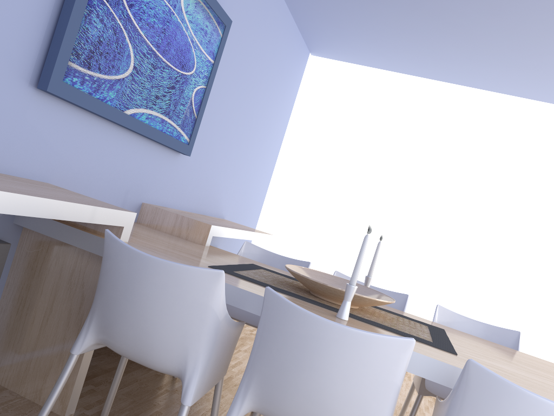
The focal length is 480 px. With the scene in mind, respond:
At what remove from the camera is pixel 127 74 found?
88.8 inches

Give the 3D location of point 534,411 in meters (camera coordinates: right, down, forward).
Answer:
(0.61, 0.49, 1.14)

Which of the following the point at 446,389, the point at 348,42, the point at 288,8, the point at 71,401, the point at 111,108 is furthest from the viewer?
the point at 348,42

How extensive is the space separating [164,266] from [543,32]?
10.1ft

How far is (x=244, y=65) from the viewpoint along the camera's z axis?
11.7 ft

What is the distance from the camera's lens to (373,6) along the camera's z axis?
358 centimetres

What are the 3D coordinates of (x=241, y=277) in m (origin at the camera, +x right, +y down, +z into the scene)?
(-0.14, 0.27, 1.90)

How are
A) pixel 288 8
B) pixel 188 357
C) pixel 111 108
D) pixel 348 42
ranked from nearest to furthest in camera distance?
1. pixel 188 357
2. pixel 111 108
3. pixel 288 8
4. pixel 348 42

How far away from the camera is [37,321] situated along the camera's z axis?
1.95 m

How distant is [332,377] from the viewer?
1.29m

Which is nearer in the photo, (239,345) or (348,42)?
(239,345)

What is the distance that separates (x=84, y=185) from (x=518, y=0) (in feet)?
9.02

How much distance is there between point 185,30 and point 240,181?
1717 millimetres

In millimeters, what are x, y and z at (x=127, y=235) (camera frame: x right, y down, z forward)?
(-599, 112, 1929)

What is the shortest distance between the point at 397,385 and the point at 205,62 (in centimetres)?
222

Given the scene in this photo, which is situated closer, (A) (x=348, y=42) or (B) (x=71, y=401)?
(B) (x=71, y=401)

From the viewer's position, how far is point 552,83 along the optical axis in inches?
155

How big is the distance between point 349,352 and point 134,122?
166cm

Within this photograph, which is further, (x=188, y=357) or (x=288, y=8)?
(x=288, y=8)

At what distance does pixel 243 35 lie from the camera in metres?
3.42

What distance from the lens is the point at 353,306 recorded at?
2.00 metres

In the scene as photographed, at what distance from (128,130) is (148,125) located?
104mm

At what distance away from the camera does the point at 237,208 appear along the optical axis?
4251mm
